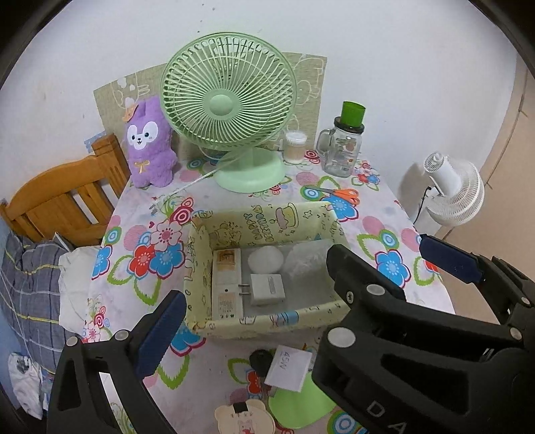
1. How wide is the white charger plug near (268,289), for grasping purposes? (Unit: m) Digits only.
0.046
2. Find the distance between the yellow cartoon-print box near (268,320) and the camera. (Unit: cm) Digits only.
18.4
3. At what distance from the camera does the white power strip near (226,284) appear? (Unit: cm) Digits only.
27.9
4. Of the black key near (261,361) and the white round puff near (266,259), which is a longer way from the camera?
white round puff
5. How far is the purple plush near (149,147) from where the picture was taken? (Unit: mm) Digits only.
375
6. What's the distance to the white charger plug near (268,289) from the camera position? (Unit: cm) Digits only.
27.0
